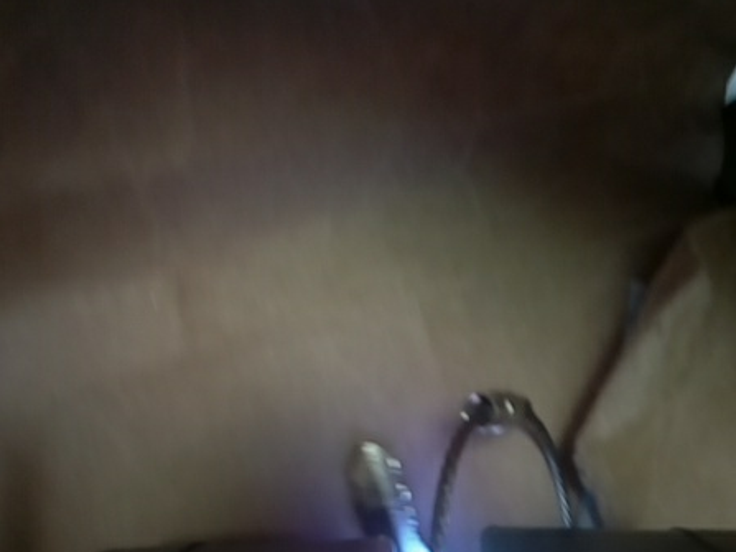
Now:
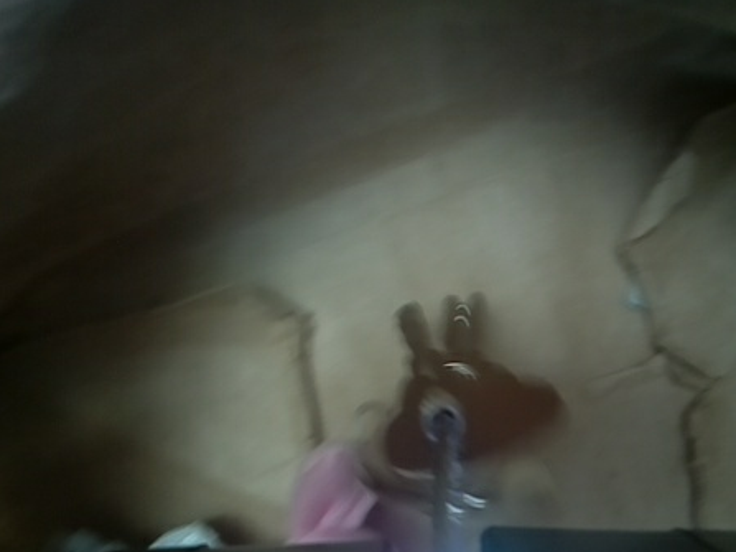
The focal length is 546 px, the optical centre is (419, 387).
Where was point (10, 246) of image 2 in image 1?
out of view
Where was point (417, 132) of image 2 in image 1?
[117, 226]
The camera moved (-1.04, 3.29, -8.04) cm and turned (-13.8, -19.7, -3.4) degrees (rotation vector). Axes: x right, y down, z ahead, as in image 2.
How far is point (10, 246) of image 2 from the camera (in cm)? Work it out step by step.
In image 1: out of view, so can't triangulate
Depth ≈ 11.8 cm
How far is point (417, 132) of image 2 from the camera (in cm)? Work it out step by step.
In image 1: (117, 226)
Lens distortion: too large to triangulate
Depth ≈ 13.9 cm
